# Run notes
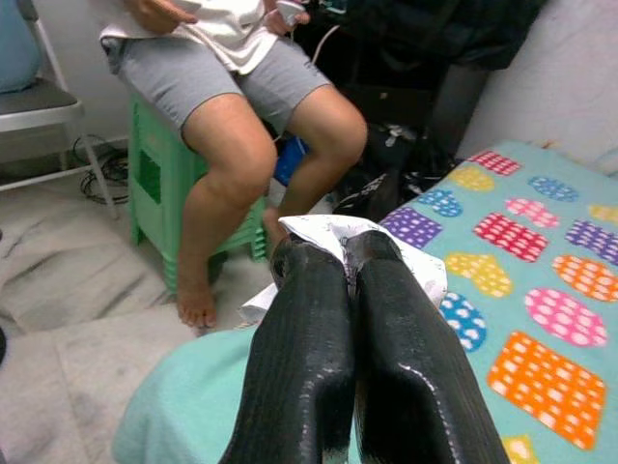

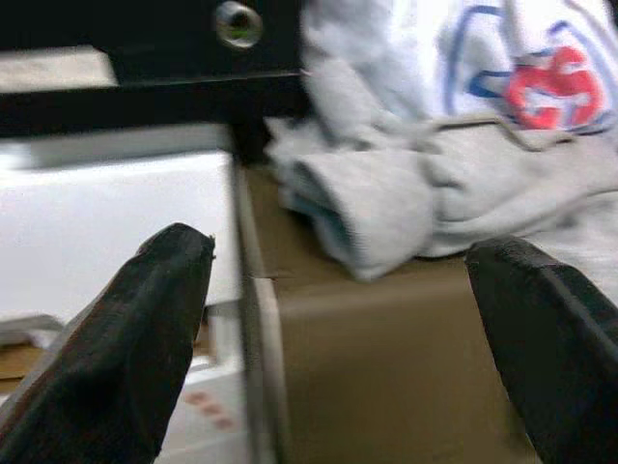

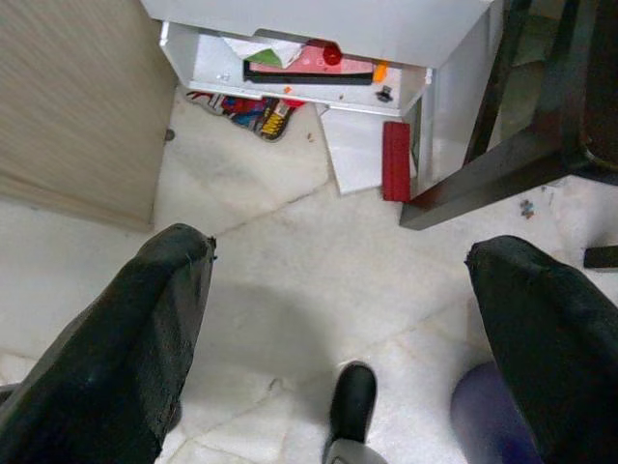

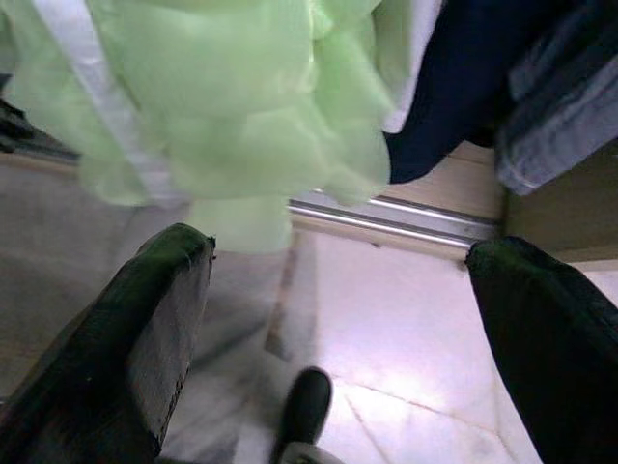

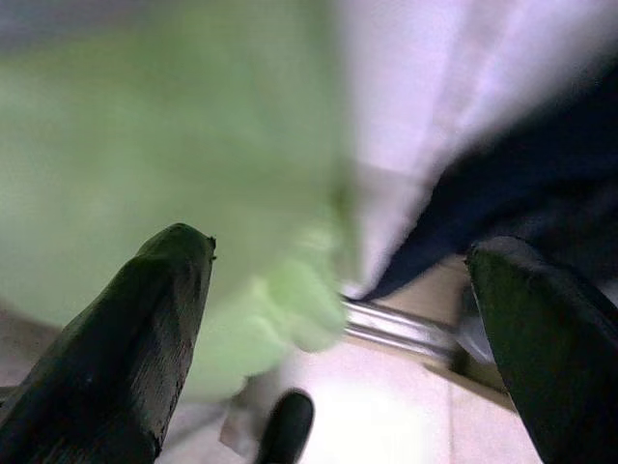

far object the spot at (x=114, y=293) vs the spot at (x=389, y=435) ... The spot at (x=389, y=435).
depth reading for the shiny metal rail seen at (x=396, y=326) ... 63.2 cm.
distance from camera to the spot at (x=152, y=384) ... 6.8 cm.
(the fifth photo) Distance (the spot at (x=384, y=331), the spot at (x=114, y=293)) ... 60.8 cm.
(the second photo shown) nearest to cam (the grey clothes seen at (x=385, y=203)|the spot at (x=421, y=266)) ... The grey clothes seen at (x=385, y=203).
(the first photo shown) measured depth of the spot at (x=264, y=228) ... 118.6 cm.
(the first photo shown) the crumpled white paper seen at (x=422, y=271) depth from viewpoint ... 10.4 cm.
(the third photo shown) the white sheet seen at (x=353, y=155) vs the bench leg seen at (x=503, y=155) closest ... The bench leg.
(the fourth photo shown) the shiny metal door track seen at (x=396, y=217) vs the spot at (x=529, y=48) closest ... The spot at (x=529, y=48).
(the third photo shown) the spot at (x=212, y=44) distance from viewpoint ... 62.7 cm.
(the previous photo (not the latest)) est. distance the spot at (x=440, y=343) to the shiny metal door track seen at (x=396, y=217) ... 23.1 cm.
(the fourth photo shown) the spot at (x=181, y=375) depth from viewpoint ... 8.5 cm.
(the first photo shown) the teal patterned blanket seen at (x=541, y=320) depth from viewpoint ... 64.0 cm.
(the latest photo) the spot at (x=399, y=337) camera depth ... 63.3 cm.
